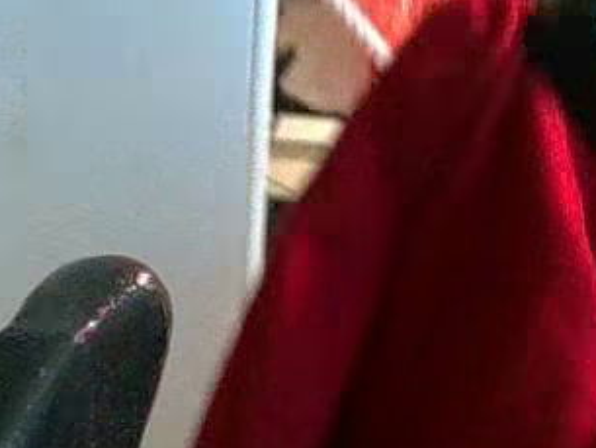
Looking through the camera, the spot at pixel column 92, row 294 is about 3.4 inches away.
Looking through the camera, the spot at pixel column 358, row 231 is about 3.8 inches away.
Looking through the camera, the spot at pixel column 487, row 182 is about 3.8 inches away.
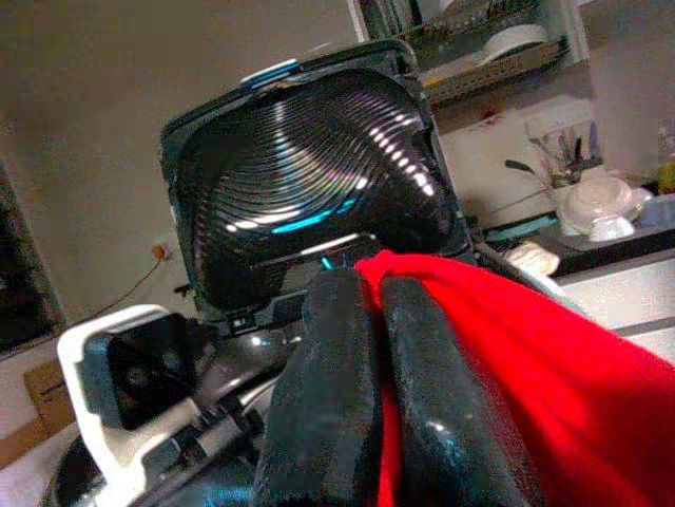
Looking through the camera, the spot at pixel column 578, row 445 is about 3.1 inches away.
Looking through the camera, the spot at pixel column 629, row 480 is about 3.0 inches away.
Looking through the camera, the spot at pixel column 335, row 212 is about 26.1 inches away.
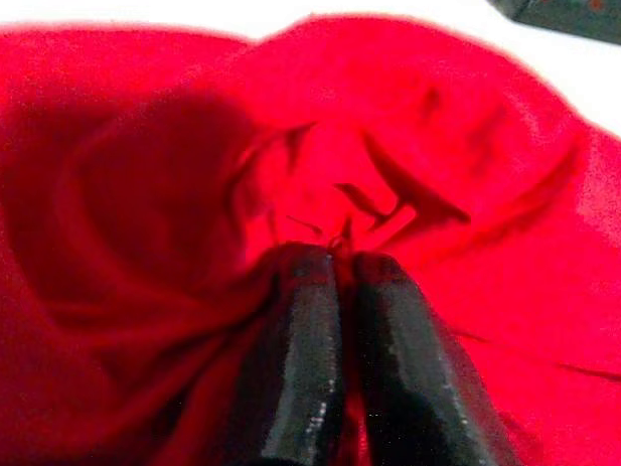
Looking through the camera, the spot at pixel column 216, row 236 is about 3.7 inches away.
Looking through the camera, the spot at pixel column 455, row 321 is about 3.9 inches away.
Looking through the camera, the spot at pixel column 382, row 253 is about 4.0 inches away.
